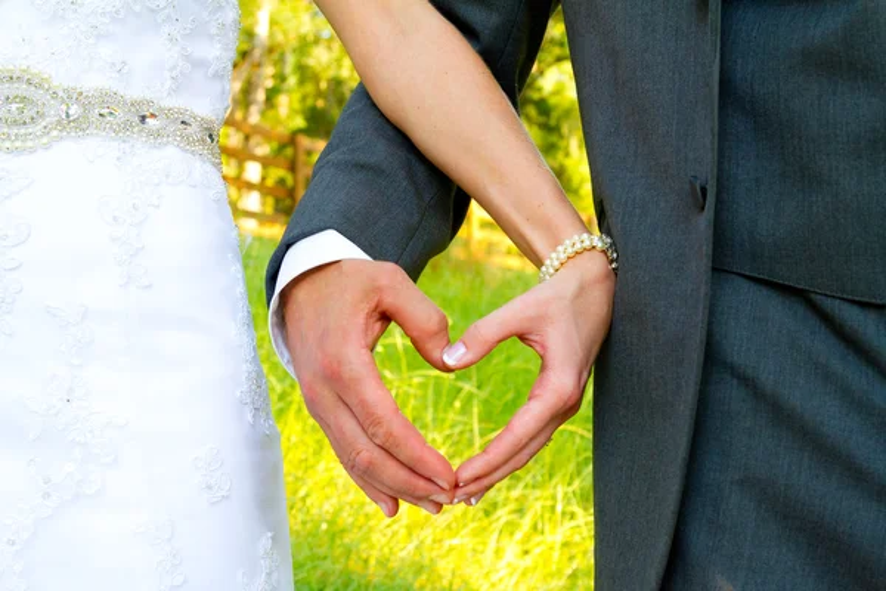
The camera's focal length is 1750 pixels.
**Let me know the depth of the gold bracelet at [579, 248]. Measure in inches. Number only.**
47

**How far is the white shirt cuff at [300, 266] from me, looking through this camera in inches? Number only.**
46

